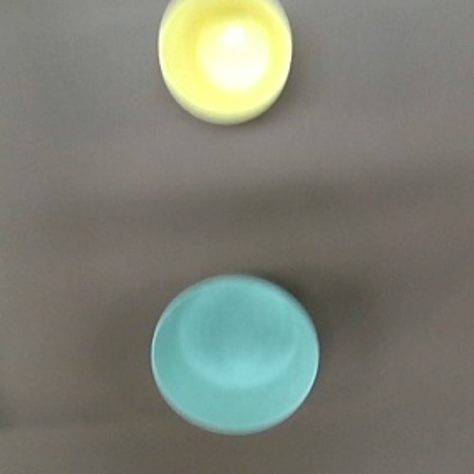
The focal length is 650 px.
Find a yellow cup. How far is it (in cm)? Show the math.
Position in the image: (223, 36)
Edge pixels: (159, 48), (290, 48)
Size in pixels = 290 - 159 = 131 px
Actual size ≈ 8.3 cm
Distance = focal length × actual size / size in pixels = 650 × 8.3 / 131 = 41.2 cm
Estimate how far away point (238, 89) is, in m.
0.448
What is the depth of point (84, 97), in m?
0.459
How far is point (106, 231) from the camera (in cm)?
48.7
